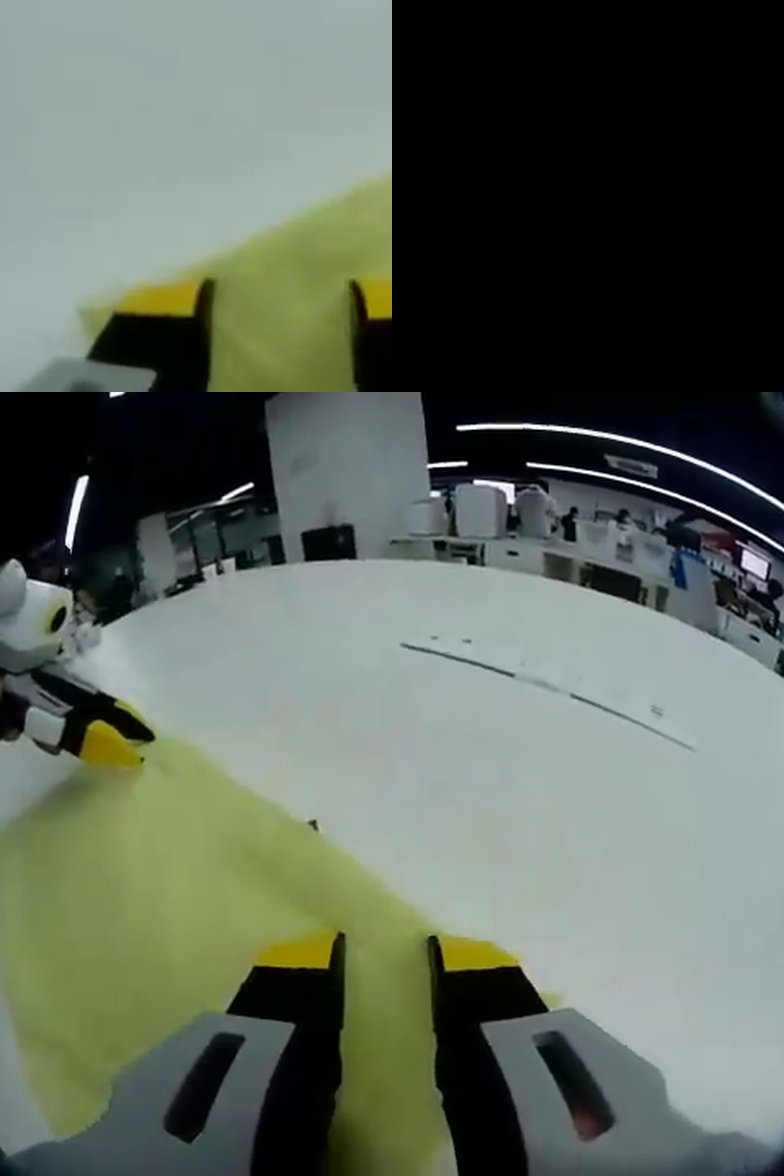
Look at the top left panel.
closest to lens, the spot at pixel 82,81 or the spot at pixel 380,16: spot at pixel 82,81
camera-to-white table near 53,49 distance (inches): 8
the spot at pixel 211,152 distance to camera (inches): 6
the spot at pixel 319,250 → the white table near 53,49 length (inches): 7
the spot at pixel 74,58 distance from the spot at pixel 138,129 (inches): 3
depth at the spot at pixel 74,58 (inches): 8
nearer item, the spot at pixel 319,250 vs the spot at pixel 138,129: spot at pixel 319,250
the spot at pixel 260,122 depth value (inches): 7
